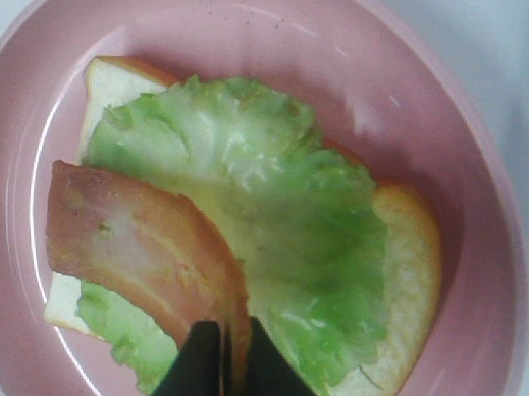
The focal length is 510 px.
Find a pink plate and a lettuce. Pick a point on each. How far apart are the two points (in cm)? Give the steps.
Pink plate: at (341, 54), depth ≈ 15.4 cm
Lettuce: at (234, 145), depth ≈ 15.7 cm
Offset in the image plane ≈ 4.2 cm
Depth offset = 15.7 − 15.4 = 0.3 cm
Total distance = √(offset in the image plane² + depth offset²) = √(4.2² + 0.3²) = 4.2 cm
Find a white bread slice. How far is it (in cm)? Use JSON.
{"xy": [115, 79], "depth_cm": 17.1}
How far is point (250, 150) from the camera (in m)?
0.155
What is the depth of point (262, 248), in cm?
15.4
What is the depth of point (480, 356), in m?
0.147
